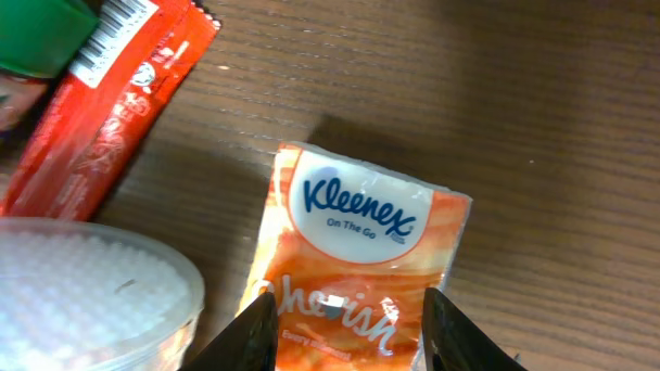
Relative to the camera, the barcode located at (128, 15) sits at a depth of 10.8 cm.
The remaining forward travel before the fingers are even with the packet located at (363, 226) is 0.7 cm.
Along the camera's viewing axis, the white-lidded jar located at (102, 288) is 9.2 cm out.
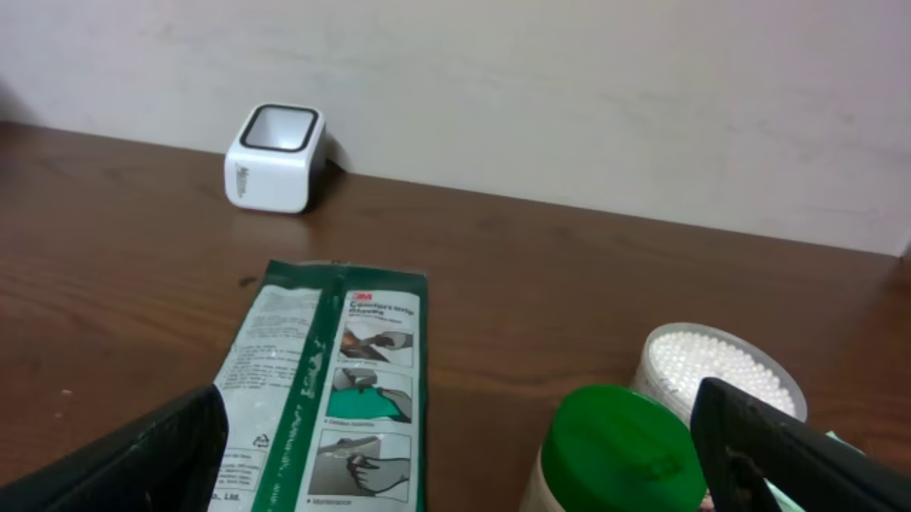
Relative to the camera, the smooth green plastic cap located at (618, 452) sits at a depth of 19.2 cm.
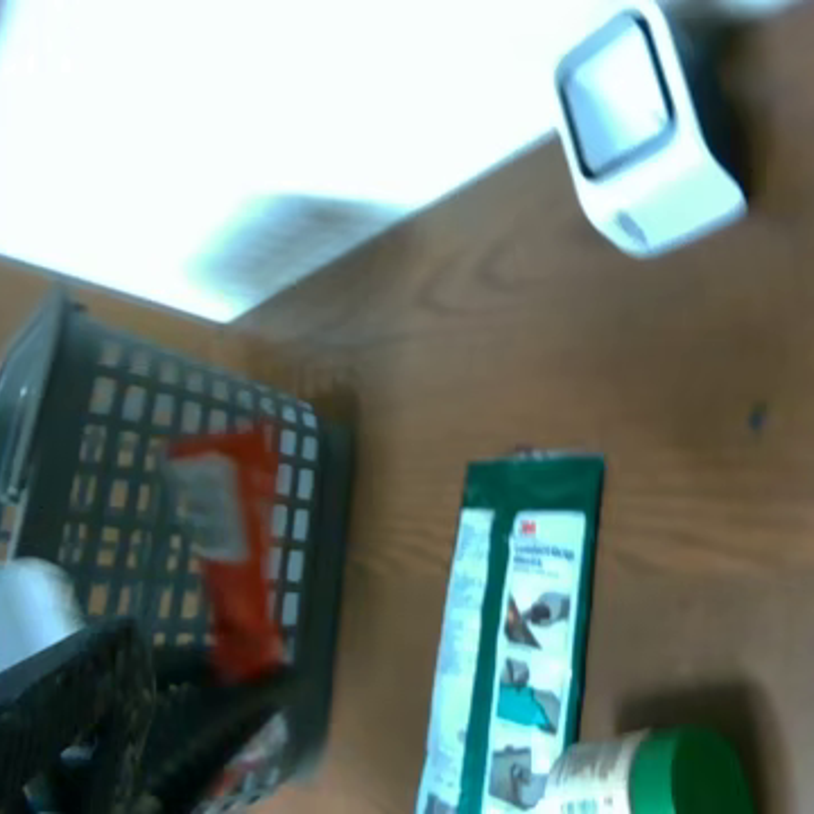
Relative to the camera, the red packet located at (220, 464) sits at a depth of 21.3 cm.
